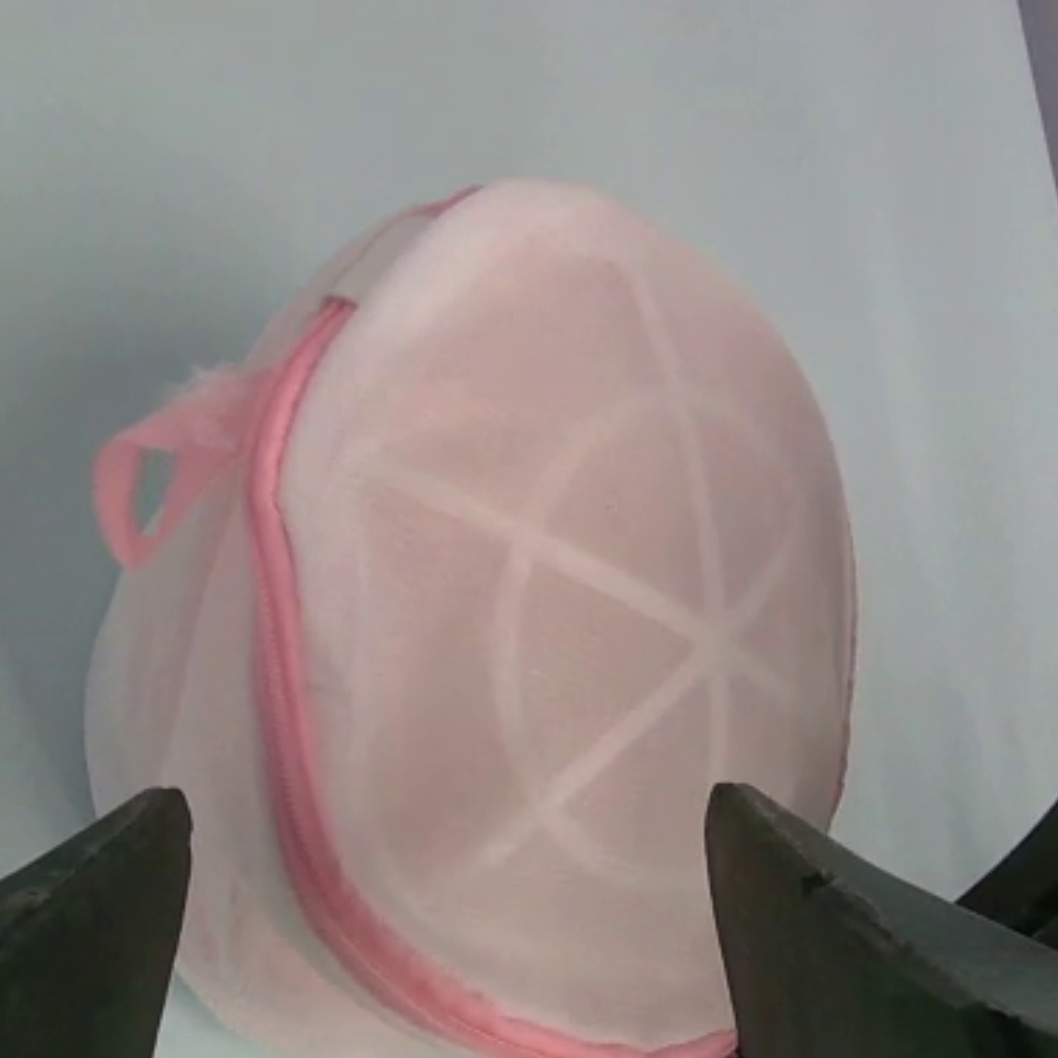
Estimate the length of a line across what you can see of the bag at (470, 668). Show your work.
Real span ≈ 13.5 cm
Edges: (457, 1048), (488, 187)
Span in the image = sqrt((488 - 457)^2 + (1048 - 187)^2) = 862 px
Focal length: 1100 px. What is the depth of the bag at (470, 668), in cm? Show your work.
Distance from the camera = focal length * real span / span in the image = 1100 * 13.5 / 862 = 17.2 cm
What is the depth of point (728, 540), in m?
0.195
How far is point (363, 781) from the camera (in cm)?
15.8
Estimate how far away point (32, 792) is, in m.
0.238
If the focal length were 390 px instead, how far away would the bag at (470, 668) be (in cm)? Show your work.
Distance from the camera = focal length * real span / span in the image = 390 * 13.5 / 862 = 6.1 cm
